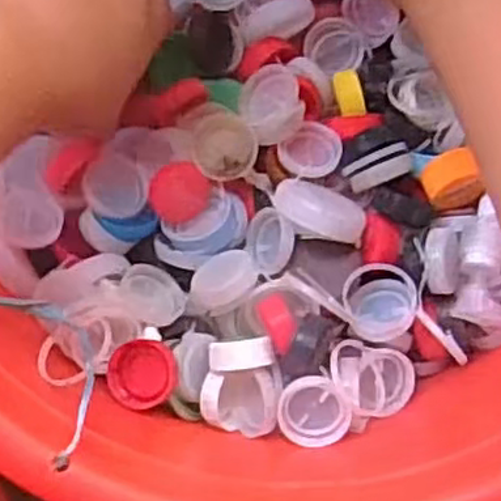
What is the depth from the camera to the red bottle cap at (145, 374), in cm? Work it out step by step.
Edge pixels: (141, 337), (141, 411)
Physical span across the line of sight ~ 3.3 cm
Apparent span = 411 - 337 = 74 px
Focal length ~ 850 px
Distance from the camera = focal length * physical span / apparent span = 850 * 3.3 / 74 = 37.9 cm
